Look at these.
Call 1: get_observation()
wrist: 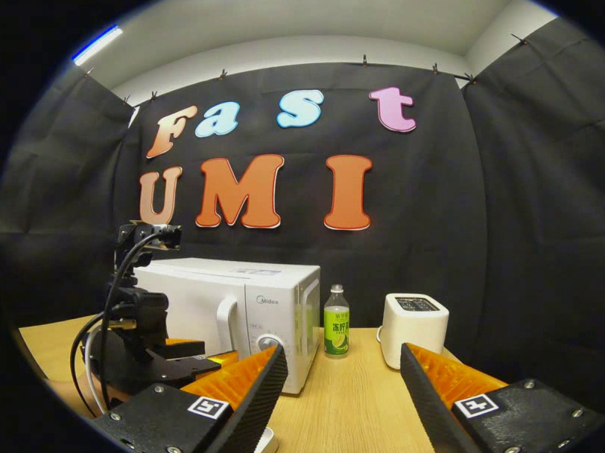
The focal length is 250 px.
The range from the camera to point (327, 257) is 75.0 cm.
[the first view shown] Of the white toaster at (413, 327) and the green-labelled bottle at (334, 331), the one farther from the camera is the green-labelled bottle.
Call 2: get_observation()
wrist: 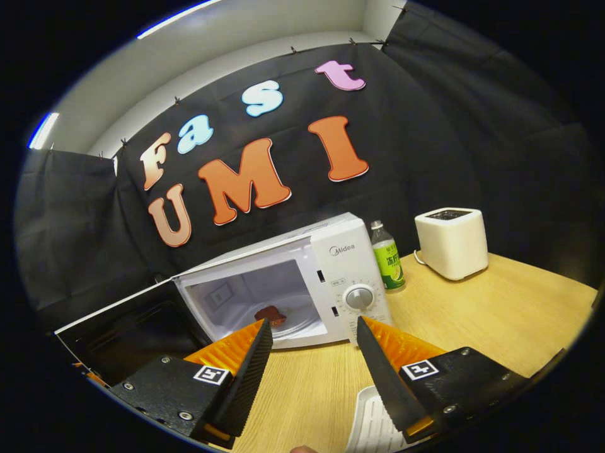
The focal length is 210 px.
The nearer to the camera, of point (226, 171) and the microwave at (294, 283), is the microwave at (294, 283).
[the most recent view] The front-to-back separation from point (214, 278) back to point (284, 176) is 36.0 cm.
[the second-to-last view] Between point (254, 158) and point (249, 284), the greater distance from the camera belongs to point (254, 158).
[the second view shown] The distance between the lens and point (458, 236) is 31.7 cm.
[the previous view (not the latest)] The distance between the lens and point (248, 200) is 80.6 cm.
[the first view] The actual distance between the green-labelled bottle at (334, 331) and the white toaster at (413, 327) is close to 18.0 cm.
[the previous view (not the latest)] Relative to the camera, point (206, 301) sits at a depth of 34.2 cm.
